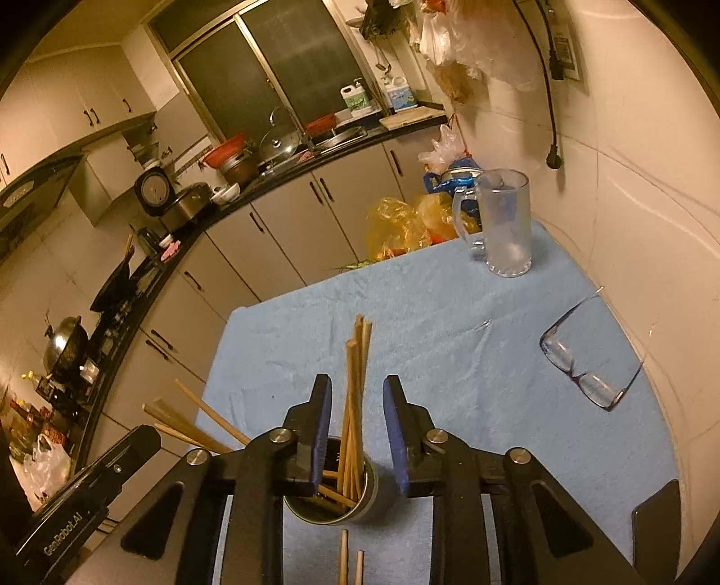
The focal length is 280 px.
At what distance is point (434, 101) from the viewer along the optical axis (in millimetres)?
1034

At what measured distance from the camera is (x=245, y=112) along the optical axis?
1.40 metres

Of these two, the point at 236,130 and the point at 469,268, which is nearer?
the point at 469,268

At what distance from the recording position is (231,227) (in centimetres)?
138.7

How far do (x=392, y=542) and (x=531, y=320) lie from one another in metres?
0.32

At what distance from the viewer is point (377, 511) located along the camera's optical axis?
9.27 inches

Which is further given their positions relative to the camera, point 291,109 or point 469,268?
point 291,109

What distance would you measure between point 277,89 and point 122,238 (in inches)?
54.12

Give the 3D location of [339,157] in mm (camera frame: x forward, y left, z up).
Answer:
(1163, 73, 723)

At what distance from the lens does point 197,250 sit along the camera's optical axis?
51.08 inches

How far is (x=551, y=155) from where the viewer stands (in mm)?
390

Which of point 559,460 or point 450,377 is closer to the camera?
point 559,460

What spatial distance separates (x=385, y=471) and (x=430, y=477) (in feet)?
0.78

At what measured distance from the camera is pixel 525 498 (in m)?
0.05

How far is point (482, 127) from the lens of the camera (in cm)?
70.8

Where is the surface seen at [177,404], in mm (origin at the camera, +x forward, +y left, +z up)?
(934, 745, -393)

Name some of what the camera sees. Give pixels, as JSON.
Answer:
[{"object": "frosted glass mug", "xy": [504, 225]}]

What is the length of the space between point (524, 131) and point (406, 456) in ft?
2.48
